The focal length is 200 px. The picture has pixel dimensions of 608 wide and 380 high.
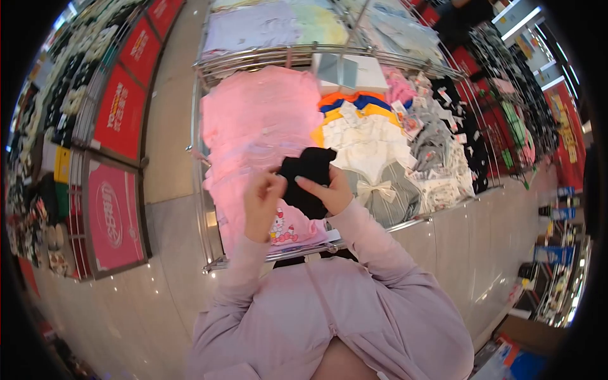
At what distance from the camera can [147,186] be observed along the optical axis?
1.29 metres

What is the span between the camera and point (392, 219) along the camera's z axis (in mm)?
656

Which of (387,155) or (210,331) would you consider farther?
(387,155)

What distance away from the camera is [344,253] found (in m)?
0.53

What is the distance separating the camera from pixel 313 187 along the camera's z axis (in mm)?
313

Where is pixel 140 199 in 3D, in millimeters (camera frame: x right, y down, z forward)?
(-1286, 67, 1143)

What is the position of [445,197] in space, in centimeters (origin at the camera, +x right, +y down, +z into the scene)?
(59.9, 2.8, 66.2)

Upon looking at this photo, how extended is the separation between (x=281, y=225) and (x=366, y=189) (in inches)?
12.57

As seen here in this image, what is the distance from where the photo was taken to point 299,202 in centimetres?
39.2

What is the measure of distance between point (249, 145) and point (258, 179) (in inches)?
13.88

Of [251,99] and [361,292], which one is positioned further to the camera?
[251,99]

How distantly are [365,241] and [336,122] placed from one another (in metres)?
0.48

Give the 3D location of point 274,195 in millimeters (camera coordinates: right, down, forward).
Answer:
(-46, 7, 304)

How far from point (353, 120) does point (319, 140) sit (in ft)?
0.58

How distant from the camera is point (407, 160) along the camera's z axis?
68.0 centimetres

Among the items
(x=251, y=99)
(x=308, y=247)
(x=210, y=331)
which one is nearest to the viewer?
(x=210, y=331)

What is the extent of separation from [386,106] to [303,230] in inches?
24.18

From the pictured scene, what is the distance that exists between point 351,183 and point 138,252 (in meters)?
1.51

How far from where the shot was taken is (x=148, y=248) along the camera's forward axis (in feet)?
3.86

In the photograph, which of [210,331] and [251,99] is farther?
[251,99]

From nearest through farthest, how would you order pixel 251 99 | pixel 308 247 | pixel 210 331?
pixel 210 331 → pixel 308 247 → pixel 251 99

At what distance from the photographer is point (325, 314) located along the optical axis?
0.24m

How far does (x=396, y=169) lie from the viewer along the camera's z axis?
673 millimetres
